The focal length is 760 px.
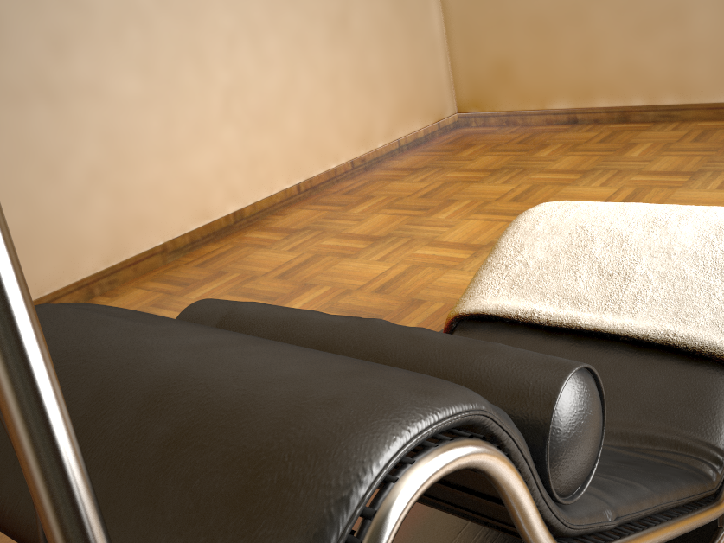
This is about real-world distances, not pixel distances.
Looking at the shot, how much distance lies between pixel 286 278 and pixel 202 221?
82cm

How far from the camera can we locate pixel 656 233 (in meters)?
1.50

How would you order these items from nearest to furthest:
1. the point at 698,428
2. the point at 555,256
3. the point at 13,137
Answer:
the point at 698,428, the point at 555,256, the point at 13,137

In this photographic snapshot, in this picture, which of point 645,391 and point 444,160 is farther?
point 444,160

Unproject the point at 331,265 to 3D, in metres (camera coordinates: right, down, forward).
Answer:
(-0.12, -0.03, 3.17)

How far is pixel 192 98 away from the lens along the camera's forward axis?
3603mm

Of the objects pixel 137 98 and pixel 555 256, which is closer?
pixel 555 256

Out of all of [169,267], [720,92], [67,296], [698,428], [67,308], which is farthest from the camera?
[720,92]

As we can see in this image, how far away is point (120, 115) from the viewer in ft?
10.9

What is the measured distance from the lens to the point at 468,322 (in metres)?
1.56

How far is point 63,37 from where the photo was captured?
3.09m

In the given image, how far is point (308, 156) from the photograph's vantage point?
4.24 metres

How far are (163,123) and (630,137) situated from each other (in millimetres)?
2525

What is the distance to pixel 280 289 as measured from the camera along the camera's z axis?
302 cm

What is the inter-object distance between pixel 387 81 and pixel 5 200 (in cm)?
247

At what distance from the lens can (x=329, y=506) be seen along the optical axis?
1.54ft

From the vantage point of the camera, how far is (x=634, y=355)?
133 centimetres

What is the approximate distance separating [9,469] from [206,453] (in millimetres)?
198

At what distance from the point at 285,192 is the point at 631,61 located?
7.23 ft

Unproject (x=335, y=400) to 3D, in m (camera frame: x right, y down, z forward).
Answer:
(-0.02, 0.09, 0.54)

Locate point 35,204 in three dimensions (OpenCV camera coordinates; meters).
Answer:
(-1.30, -0.27, 3.09)

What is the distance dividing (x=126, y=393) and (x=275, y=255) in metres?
2.80

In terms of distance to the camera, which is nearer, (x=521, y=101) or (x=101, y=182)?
(x=101, y=182)
